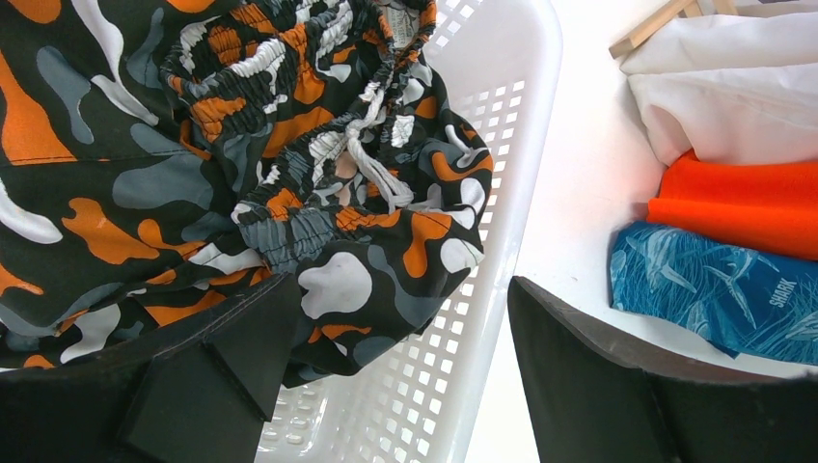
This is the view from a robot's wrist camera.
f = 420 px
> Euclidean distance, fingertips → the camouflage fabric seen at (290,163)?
0.108m
